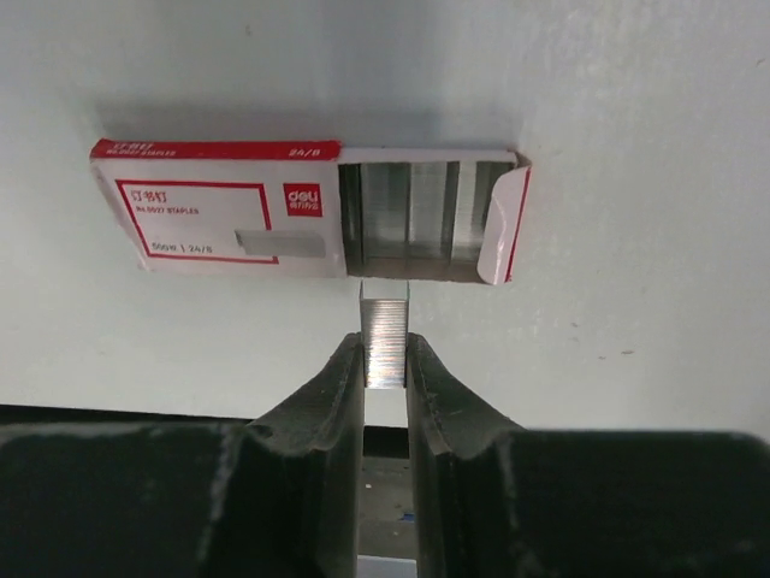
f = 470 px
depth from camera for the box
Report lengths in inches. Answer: 5.2 inches.
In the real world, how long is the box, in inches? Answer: 4.7 inches.
